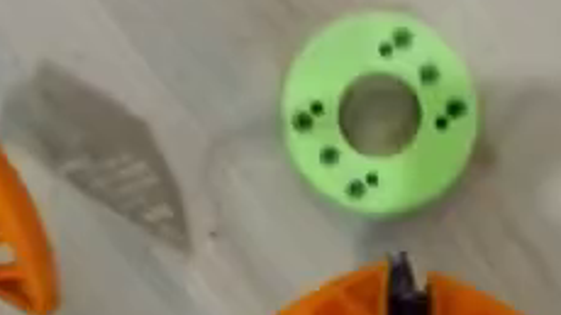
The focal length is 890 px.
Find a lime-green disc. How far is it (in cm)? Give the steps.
Pixel: (374, 45)
Edge pixels: (310, 39), (447, 189)
Size in pixels = sqrt((447 - 310)^2 + (189 - 39)^2) = 203 px
Real size ≈ 9.0 cm
Distance = focal length * real size / size in pixels = 890 * 9.0 / 203 = 39.5 cm
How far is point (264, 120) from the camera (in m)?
0.421
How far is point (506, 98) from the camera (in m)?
0.420
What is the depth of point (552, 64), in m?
0.417
